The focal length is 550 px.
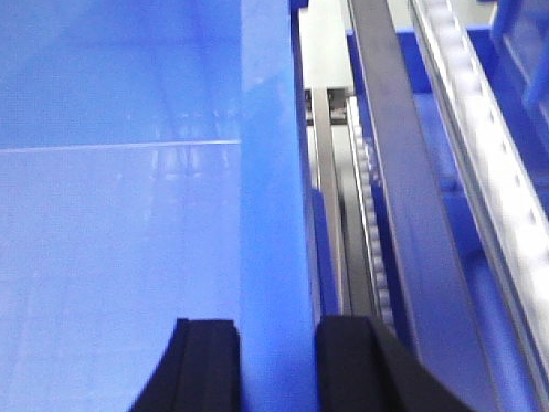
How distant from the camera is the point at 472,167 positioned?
17.87 inches

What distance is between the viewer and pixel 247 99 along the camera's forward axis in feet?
0.498

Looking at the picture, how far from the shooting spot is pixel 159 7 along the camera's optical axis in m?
0.271

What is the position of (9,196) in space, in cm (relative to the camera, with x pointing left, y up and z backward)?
(15.6, 0.6, -32.5)

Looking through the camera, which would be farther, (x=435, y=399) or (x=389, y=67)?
(x=389, y=67)

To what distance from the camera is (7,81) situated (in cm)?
29.8

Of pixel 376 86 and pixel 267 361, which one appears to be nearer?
pixel 267 361

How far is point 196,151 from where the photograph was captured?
1.097 ft

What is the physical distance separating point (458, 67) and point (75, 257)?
1.313 feet

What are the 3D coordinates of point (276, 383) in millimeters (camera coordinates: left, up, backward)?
(0, -34, -104)

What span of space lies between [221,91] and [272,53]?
0.157 meters

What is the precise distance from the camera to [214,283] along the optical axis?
0.962 ft

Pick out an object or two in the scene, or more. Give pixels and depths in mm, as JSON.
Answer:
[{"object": "roller rail", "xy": [506, 234], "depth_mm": 408}]

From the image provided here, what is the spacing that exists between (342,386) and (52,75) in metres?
0.261

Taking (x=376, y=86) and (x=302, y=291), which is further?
(x=376, y=86)

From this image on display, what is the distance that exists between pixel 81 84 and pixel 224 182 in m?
0.098

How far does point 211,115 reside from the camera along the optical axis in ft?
1.080

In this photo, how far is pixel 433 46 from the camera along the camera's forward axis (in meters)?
0.550
